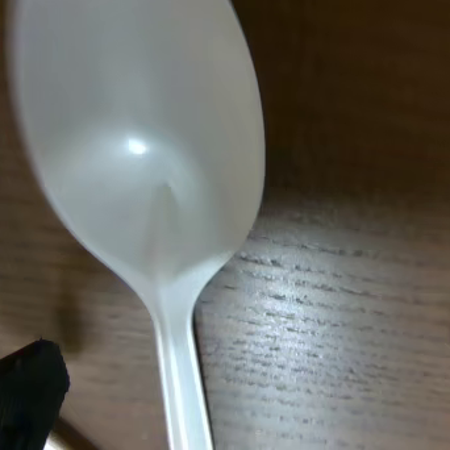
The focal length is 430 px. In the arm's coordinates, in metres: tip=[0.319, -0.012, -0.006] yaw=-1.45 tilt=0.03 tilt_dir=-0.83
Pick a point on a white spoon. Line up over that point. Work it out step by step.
White spoon: pixel (133, 76)
Where the gripper would land: (254, 348)
Error right in the image: about -0.020 m
Error up in the image: about 0.061 m
Image right, in the arm's axes = (cos(yaw), sin(yaw)) = (cos(-1.45), sin(-1.45)) = (0.121, -0.993)
Image up, in the arm's axes = (-sin(yaw), cos(yaw)) = (0.993, 0.121)
Move = error right * image right + error up * image up = -0.020 * (0.121, -0.993) + 0.061 * (0.993, 0.121) = (0.058, 0.027) m
New position = tip + move = (0.319, -0.012) + (0.058, 0.027) = (0.377, 0.015) m
Distance to move = sqrt(0.058^2 + 0.027^2) = 0.064 m
Lined up before the move (within 0.02 m)? 0.064 >= 0.02, so no
